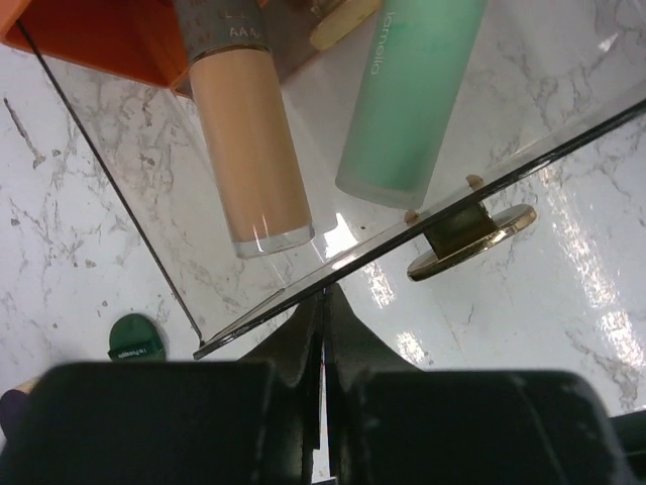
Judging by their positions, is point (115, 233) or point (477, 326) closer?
point (477, 326)

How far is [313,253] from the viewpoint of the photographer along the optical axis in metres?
0.253

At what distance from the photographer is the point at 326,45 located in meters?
0.197

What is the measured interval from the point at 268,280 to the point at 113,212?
13.6cm

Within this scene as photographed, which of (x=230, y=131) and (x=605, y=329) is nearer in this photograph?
(x=230, y=131)

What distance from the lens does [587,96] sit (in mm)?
194

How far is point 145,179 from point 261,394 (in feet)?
0.939

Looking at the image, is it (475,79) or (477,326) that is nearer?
(475,79)

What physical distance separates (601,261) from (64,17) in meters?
0.256

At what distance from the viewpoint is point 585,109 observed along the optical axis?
7.69 inches

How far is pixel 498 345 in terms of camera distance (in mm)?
227

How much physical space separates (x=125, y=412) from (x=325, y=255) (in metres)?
0.220

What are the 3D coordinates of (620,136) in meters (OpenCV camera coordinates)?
(0.144, -0.053, 0.193)

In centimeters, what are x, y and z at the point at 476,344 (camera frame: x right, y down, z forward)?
(8.7, 5.8, 23.1)

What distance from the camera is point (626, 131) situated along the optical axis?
192mm

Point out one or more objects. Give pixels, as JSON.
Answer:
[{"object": "clear drawer", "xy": [130, 202]}, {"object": "mint-green tube", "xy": [409, 101]}, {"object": "gold knob", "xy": [472, 240]}, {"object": "peach tube", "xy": [253, 153]}]

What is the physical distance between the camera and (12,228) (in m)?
0.334

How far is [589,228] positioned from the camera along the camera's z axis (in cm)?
20.3
